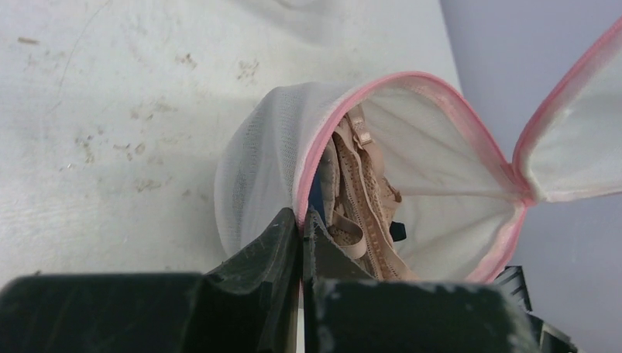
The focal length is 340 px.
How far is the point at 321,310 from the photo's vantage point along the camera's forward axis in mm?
31

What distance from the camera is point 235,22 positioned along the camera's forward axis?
38.4cm

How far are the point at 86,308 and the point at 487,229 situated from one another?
241 millimetres

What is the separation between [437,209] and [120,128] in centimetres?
26.7

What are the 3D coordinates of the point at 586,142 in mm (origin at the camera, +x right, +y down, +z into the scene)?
(153, -19, 183)

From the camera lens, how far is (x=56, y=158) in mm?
255

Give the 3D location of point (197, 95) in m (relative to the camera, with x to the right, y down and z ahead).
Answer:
(-0.114, -0.081, 0.336)

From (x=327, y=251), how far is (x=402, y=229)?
167 mm

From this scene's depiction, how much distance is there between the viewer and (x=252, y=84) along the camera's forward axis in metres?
0.381

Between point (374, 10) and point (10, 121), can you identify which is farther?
point (374, 10)

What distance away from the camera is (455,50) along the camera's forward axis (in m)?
0.767

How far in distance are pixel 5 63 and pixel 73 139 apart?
0.069m

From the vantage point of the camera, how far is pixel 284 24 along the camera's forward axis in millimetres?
431

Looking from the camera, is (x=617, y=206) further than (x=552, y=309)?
No

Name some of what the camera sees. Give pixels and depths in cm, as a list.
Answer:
- bra (365, 196): 17.9 cm

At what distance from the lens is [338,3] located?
1.666 ft

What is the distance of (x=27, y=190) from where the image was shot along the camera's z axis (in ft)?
0.788

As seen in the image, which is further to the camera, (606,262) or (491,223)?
(606,262)
